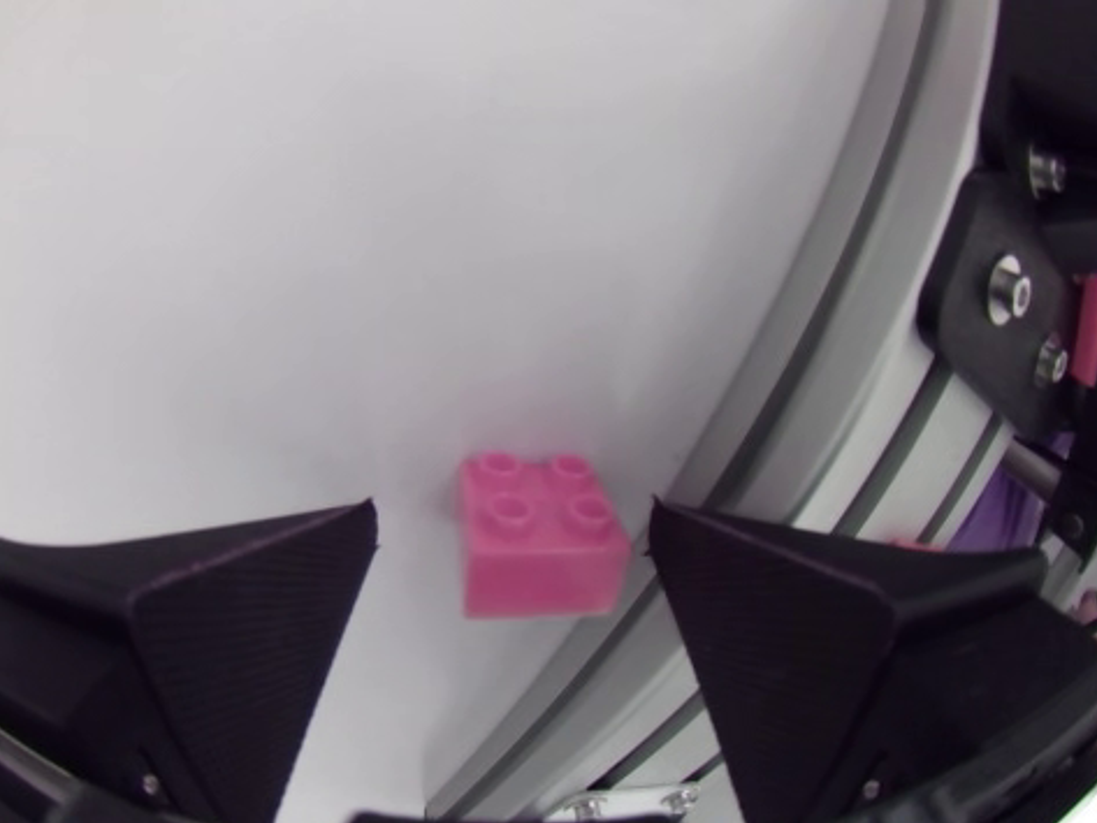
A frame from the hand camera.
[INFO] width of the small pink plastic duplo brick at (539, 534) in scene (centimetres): 3
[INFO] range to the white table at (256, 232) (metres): 0.09
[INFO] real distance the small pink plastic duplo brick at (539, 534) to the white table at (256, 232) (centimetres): 8
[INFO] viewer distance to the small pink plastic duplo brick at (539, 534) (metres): 0.10
